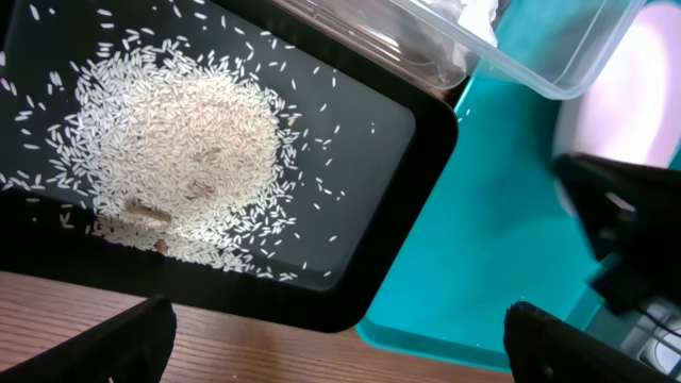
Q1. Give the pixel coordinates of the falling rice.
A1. no falling rice visible

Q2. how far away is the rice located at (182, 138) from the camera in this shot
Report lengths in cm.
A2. ~22.1 cm

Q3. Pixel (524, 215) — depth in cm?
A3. ~33.3 cm

